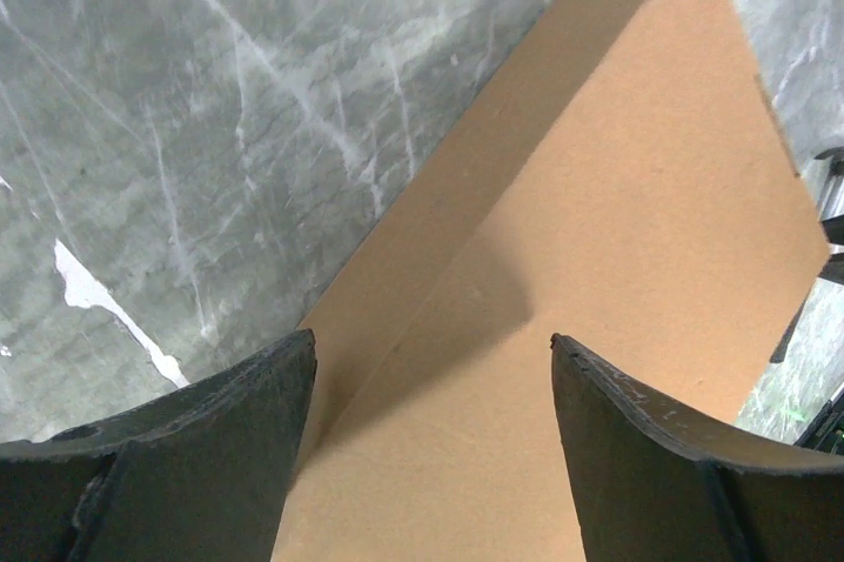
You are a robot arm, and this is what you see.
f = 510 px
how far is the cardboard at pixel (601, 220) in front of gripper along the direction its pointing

around 43 millimetres

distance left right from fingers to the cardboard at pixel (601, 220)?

right by 55 millimetres

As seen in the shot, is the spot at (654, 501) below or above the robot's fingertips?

below

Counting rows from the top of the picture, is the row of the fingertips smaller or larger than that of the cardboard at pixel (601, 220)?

larger

